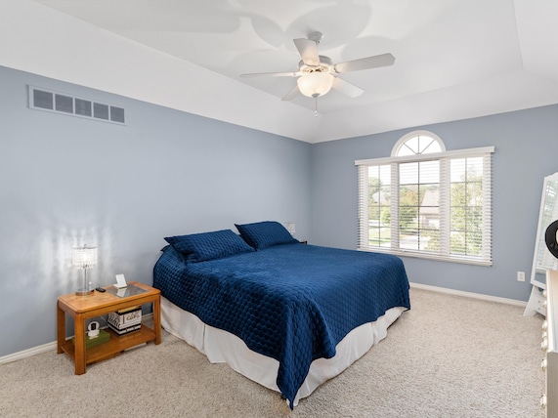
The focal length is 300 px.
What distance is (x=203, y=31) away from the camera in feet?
8.16

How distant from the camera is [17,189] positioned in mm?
2448

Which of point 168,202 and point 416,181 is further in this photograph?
point 416,181

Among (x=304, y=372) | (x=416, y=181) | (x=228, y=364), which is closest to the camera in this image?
(x=304, y=372)

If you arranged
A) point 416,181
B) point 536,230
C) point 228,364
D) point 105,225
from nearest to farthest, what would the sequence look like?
point 228,364 < point 105,225 < point 536,230 < point 416,181

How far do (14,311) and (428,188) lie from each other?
4818 mm

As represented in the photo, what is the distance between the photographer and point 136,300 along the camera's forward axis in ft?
8.43

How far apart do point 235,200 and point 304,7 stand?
101 inches

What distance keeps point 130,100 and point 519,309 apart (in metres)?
4.91

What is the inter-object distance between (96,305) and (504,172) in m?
4.56

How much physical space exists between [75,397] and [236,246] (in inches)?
72.4

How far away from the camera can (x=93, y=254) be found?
259 cm

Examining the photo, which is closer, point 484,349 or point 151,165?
point 484,349

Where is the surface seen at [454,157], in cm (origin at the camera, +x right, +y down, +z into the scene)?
(237, -69, 405)

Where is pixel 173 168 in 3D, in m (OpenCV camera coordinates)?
(-1.22, -0.47, 3.51)

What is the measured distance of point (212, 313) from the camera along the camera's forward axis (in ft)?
7.86

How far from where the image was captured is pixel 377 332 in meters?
2.72

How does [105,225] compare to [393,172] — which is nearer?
[105,225]

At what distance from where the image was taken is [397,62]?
2.99 metres

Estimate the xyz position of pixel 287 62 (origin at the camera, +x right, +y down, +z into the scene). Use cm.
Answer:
(9, -147, 301)

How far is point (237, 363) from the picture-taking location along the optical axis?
2.26 meters

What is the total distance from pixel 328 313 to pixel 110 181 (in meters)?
2.41

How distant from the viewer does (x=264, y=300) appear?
2044mm
